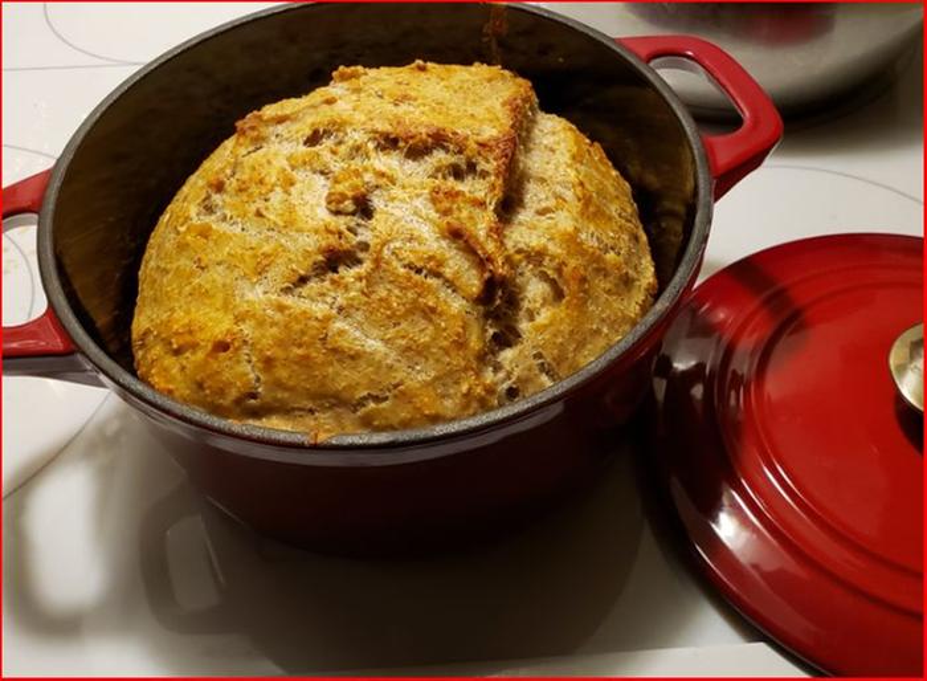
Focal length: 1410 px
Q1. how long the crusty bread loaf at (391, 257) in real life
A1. 0.202m

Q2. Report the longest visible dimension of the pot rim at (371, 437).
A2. 0.231m

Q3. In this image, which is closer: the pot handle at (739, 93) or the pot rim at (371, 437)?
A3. The pot rim

